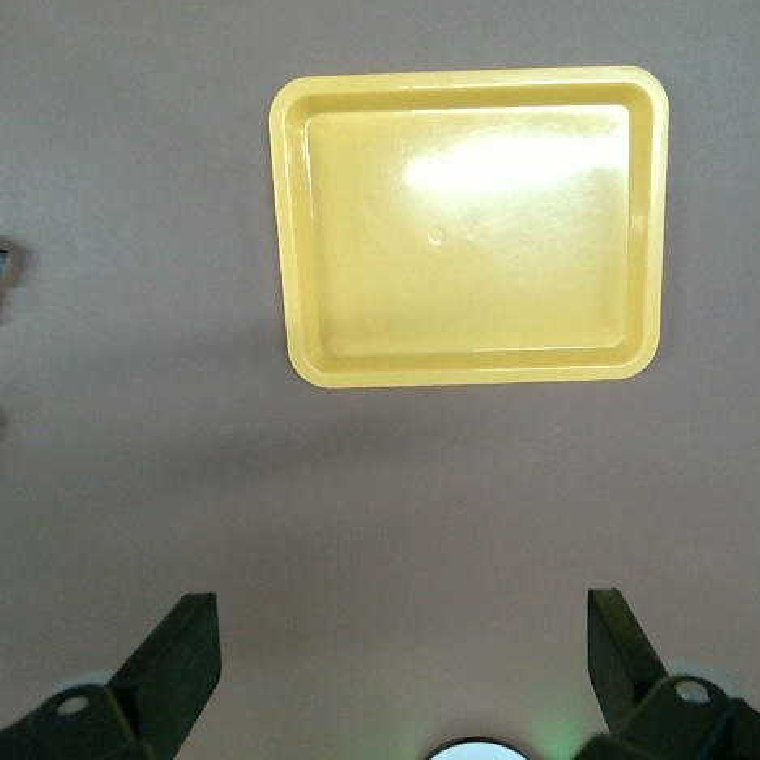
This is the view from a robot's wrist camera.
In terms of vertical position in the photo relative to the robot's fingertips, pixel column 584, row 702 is further down.
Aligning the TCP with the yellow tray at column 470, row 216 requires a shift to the right.
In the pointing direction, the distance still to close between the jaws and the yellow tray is 419 millimetres.
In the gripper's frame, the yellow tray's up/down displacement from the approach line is 153 millimetres up.
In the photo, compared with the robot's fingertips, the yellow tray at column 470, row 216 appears higher.
